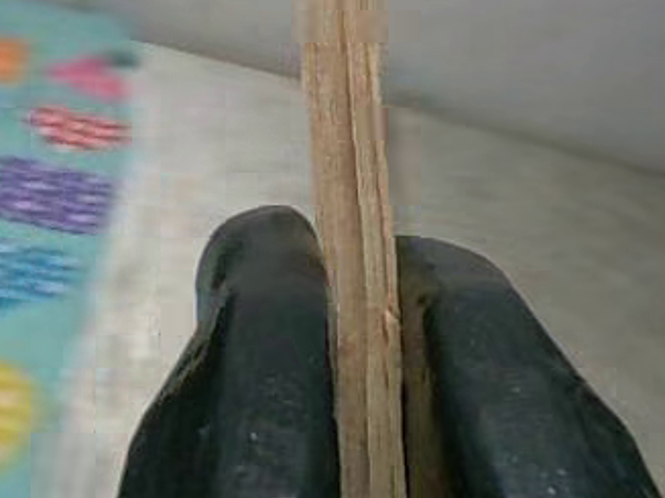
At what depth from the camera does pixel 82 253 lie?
2.575 feet

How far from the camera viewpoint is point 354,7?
0.09m

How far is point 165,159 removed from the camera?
100.5 centimetres

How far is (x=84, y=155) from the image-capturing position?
3.112 ft

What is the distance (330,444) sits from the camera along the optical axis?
63mm

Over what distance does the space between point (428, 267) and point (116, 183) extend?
0.88 metres

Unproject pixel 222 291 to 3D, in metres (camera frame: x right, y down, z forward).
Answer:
(-0.010, 0.004, 0.076)

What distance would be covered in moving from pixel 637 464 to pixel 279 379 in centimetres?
2.8

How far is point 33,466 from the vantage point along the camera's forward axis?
560mm

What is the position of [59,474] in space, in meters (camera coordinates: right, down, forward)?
(-0.185, 0.153, 0.563)

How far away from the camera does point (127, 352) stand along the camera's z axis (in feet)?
2.26

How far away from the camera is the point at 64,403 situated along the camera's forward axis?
618 millimetres

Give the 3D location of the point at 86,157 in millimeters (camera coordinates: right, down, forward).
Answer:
(-286, -107, 946)

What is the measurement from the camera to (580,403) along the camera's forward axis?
0.07 meters
